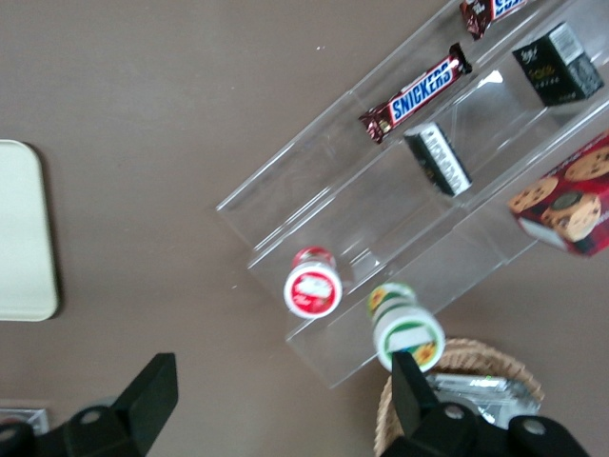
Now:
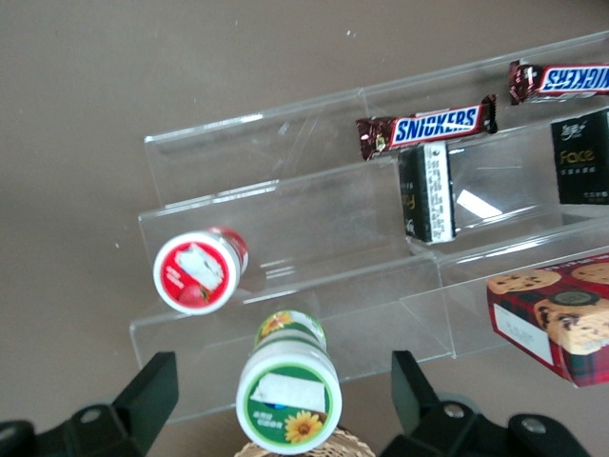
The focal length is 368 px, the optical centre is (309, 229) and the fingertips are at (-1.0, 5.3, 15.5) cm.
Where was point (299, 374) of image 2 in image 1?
[408, 327]
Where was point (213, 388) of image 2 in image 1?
[355, 351]
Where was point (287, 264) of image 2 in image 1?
[361, 249]
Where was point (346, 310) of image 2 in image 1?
[418, 266]
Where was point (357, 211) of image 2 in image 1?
[393, 190]
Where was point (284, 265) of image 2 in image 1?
[360, 251]
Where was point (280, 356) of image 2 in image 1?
[392, 322]
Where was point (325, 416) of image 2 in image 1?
[435, 342]
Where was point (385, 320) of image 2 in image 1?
[448, 261]
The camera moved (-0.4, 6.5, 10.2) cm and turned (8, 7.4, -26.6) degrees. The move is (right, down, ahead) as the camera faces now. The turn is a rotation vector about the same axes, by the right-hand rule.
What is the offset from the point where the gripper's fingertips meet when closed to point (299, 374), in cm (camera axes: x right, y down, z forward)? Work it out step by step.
Match in image 1: (408, 327)
Lens distortion: small
Without the rotation = (408, 327) rotated by (-8, -7.4, 26.6) degrees = (296, 406)
Disparity in y = 406 - 374 = 32 px
Pixels from centre = 406 - 229 = 177 px
Depth = (focal length * move down - pixels from centre * move ahead) / disparity = (368 * 6.5 - 177 * 10.2) / 32 = (2392 - 1805.4) / 32 = 586.6 / 32 = 18.3 cm
Right of the camera = (x - centre x) * depth / focal length = (299 - 309) * 18.3 / 368 = -0.5 cm
Down from the camera = (y - centre y) * depth / focal length = (374 - 229) * 18.3 / 368 = 7.2 cm
From the fingertips = (right, down, depth) - fingertips = (-0.5, 7.2, 18.3) - (-1.0, 5.3, 15.5) = (0.5, 1.9, 2.8) cm
If I closed now, would that point be between the fingertips? no
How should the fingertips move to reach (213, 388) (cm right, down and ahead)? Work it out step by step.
Match in image 1: (355, 351)
Lens distortion: small
Without the rotation = (355, 351) rotated by (-8, -7.4, 26.6) degrees = (235, 407)
Disparity in x = 235 - 213 = 22 px
Pixels from centre = 235 - 309 = -74 px
Depth = (focal length * move right - pixels from centre * move ahead) / disparity = (368 * (-0.4) - (-74) * 10.2) / 22 = (-147.2 - (-754.8)) / 22 = 607.6 / 22 = 27.6 cm
Right of the camera: about -7.2 cm
Down from the camera: about 12.1 cm
From the fingertips = (right, down, depth) - fingertips = (-7.2, 12.1, 27.6) - (-1.0, 5.3, 15.5) = (-6.2, 6.8, 12.1) cm
If I closed now, would that point be between the fingertips? no
